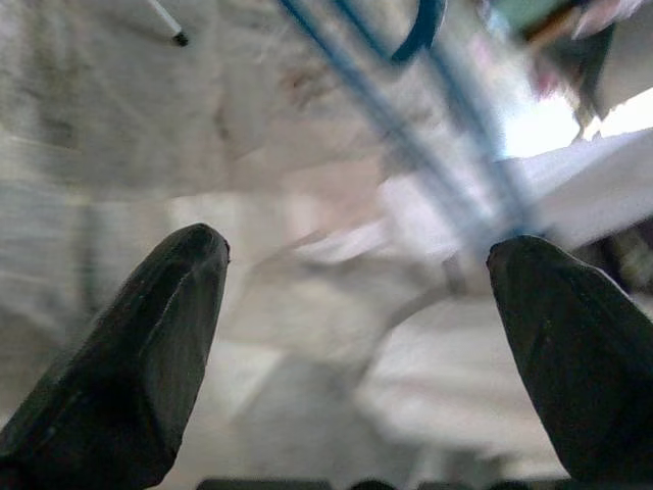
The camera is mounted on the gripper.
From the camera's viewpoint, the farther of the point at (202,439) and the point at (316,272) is the point at (316,272).
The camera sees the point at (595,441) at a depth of 0.067 metres.
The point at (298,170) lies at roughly 1.056 metres from the camera.
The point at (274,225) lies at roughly 0.957 metres from the camera.
